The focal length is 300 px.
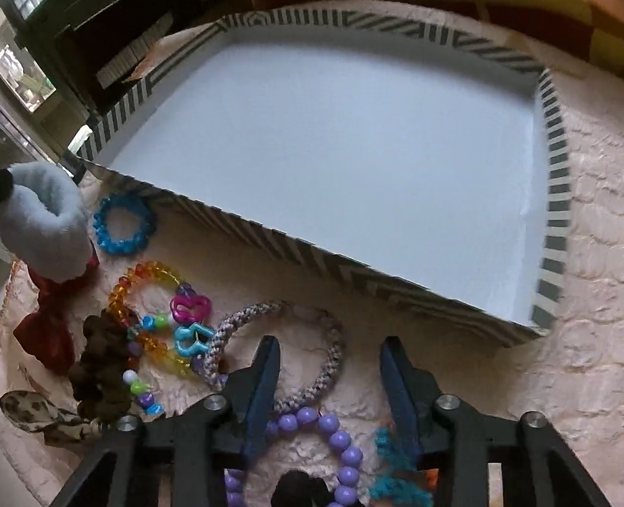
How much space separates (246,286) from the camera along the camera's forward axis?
149 millimetres

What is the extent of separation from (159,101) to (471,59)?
0.283 meters

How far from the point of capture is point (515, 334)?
0.299 feet

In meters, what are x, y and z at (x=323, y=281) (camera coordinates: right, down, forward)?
(0.005, 0.013, 0.144)

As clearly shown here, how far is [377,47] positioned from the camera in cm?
21.6

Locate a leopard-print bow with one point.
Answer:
(36, 413)

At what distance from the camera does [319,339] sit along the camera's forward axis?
5.23 inches

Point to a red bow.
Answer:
[46, 327]

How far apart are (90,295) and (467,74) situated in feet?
1.086

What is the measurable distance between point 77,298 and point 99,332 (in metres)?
0.070

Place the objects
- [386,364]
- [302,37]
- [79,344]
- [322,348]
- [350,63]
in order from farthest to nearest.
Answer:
[302,37] > [350,63] > [79,344] > [322,348] > [386,364]

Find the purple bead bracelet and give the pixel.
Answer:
(342,454)

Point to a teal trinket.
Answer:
(395,484)

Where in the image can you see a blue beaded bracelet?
[124,225]

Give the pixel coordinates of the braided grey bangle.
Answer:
(322, 362)

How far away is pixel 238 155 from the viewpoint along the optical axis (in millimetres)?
187

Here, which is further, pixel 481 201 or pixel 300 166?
pixel 300 166

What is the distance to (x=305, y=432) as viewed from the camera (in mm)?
116

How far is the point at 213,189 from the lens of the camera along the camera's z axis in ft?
0.584

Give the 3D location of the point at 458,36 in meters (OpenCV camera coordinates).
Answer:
(0.116, -0.180, 0.178)

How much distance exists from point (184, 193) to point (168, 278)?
58 millimetres

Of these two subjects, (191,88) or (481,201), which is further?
(191,88)

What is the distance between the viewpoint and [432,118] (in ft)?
0.576
